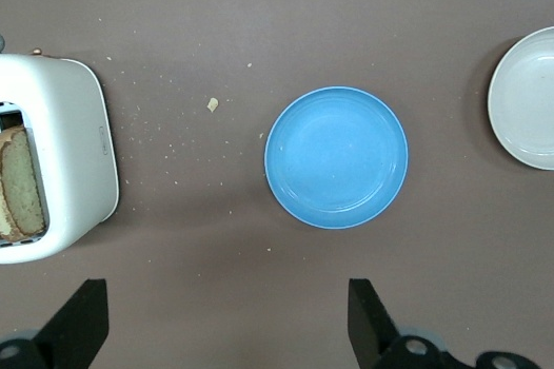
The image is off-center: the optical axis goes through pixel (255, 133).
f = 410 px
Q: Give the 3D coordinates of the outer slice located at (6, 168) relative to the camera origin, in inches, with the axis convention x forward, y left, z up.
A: (14.8, 9.1, -1.3)
